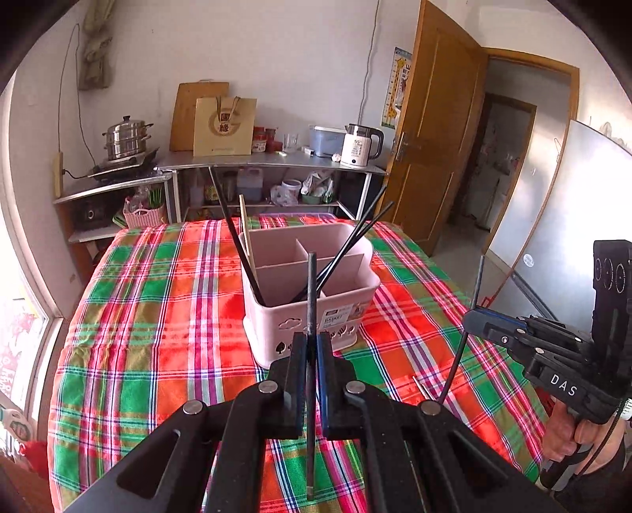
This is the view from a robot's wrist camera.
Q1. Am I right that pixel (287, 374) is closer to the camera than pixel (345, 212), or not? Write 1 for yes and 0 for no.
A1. 1

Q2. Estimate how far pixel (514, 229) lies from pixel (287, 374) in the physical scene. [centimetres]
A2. 301 centimeters

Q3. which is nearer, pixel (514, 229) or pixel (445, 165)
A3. pixel (445, 165)

